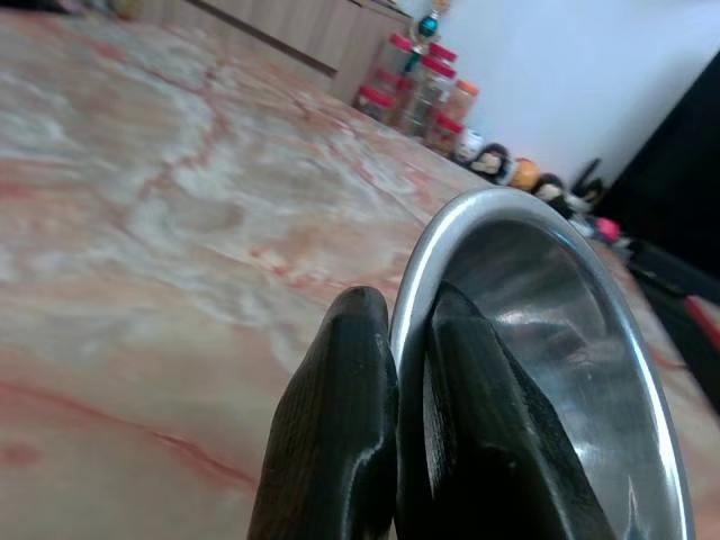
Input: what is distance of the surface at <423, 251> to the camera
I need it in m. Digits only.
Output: 0.094
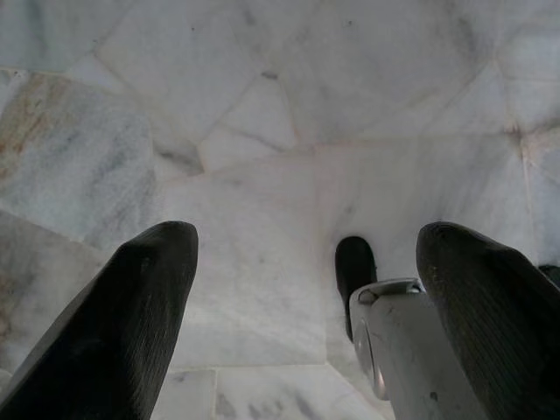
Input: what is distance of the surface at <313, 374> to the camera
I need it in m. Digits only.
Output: 0.683
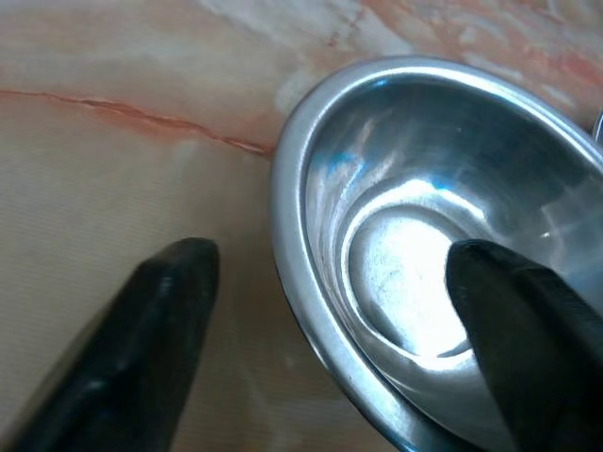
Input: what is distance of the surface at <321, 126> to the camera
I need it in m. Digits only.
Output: 0.099
